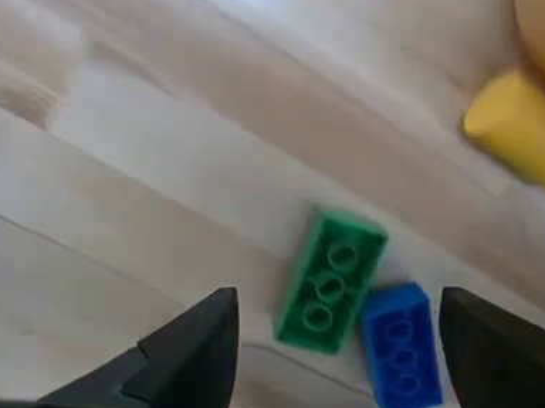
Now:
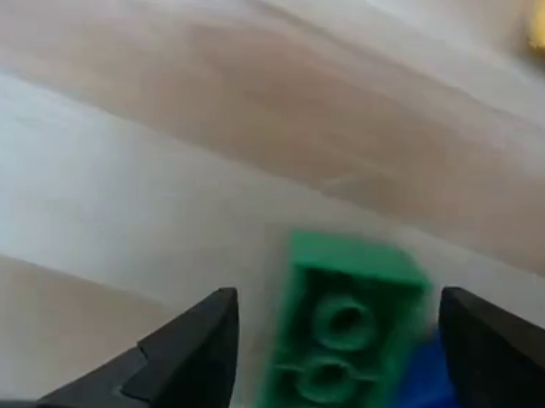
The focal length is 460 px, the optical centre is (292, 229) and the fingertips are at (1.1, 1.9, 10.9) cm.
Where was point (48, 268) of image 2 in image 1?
[161, 193]
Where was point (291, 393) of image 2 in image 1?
[309, 294]
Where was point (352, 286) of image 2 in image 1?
[351, 235]
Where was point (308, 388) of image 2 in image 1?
[319, 292]
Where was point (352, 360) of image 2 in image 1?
[344, 279]
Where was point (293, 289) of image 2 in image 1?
[319, 233]
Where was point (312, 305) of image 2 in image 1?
[327, 243]
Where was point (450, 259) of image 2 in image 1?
[402, 234]
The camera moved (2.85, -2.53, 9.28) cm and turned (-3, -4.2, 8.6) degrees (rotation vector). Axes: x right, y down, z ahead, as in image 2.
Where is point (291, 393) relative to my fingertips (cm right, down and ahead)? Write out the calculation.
Match in image 1: (309, 294)
Lens distortion: small
With the camera's turn undone = (309, 294) rotated by (3, 4.2, -8.6) degrees = (350, 264)
Disparity in y = 264 - 393 = -129 px
Pixels from centre = 264 - 229 = 35 px
Depth = (focal length * move down - pixels from centre * move ahead) / disparity = (460 * (-2.53) - 35 * 9.28) / (-129) = (-1163.8 - 324.8) / (-129) = -1488.6 / (-129) = 11.5 cm
Right of the camera = (x - centre x) * depth / focal length = (291 - 292) * 11.5 / 460 = 0.0 cm
Down from the camera = (y - centre y) * depth / focal length = (393 - 229) * 11.5 / 460 = 4.1 cm
From the fingertips = (right, down, depth) - fingertips = (0.0, 4.1, 11.5) - (1.1, 1.9, 10.9) = (-1.1, 2.2, 0.6) cm
Between the fingers? no
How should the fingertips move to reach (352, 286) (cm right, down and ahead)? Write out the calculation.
Match in image 1: (351, 235)
Lens distortion: small
With the camera's turn undone = (351, 235) rotated by (3, 4.2, -8.6) degrees = (384, 199)
Disparity in y = 199 - 286 = -87 px
Pixels from centre = 199 - 229 = -30 px
Depth = (focal length * move down - pixels from centre * move ahead) / disparity = (460 * (-2.53) - (-30) * 9.28) / (-87) = (-1163.8 - (-278.4)) / (-87) = -885.4 / (-87) = 10.2 cm
Right of the camera = (x - centre x) * depth / focal length = (352 - 292) * 10.2 / 460 = 1.3 cm
Down from the camera = (y - centre y) * depth / focal length = (286 - 229) * 10.2 / 460 = 1.3 cm
From the fingertips = (right, down, depth) - fingertips = (1.3, 1.3, 10.2) - (1.1, 1.9, 10.9) = (0.2, -0.6, -0.7) cm
Between the fingers? yes
